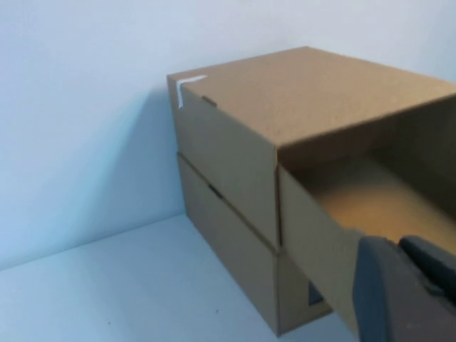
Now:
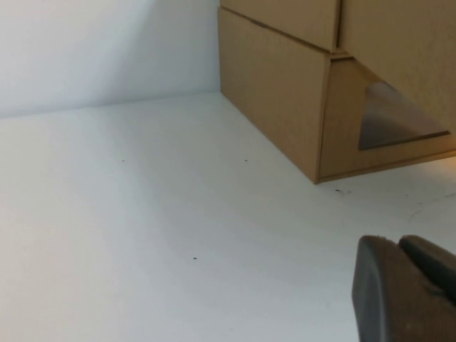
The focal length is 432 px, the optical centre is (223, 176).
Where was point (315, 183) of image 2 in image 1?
[277, 336]
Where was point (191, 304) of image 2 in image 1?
out of view
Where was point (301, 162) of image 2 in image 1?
[264, 316]
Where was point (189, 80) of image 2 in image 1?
[159, 211]
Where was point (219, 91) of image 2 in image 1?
[185, 214]
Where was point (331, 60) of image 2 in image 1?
[278, 256]
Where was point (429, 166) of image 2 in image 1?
hidden
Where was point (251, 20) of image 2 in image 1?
[209, 182]
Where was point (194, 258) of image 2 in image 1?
out of view
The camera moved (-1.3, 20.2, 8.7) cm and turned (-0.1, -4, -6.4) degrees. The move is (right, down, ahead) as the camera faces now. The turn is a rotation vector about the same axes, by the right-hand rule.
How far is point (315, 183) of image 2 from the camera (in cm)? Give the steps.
In image 1: (277, 336)
Lens distortion: small
Corrected for the turn = (277, 336) rotated by (0.1, 4, 6.4) degrees = (289, 343)
Parallax in y = 343 − 183 = 160 px
Pixels from centre = 343 − 176 = 167 px
Depth = (focal length × move down − pixels from centre × move ahead) / parallax = (432 × 20.2 − 167 × 8.7) / 160 = (8726.4 − 1452.9) / 160 = 7273.5 / 160 = 45.5 cm
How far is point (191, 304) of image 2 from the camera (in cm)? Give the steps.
In image 1: out of view, so can't triangulate
Depth ≈ 30.8 cm
